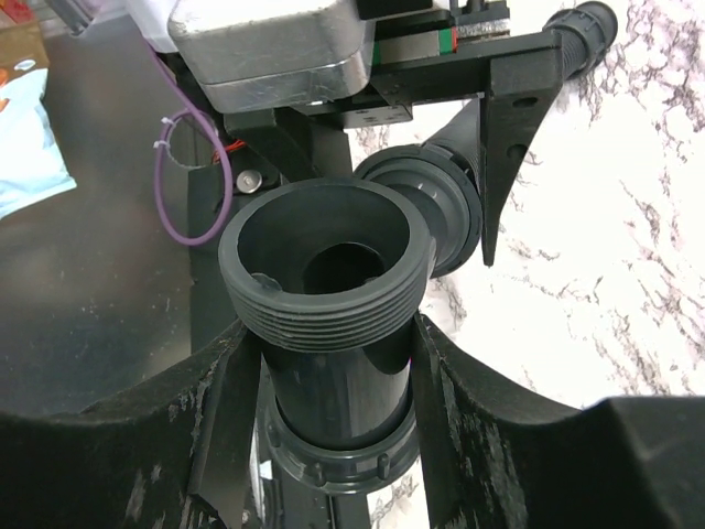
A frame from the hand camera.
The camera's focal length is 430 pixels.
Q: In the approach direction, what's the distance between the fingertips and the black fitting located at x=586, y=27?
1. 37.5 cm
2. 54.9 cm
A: 1
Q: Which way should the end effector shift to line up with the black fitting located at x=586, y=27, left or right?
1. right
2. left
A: 1
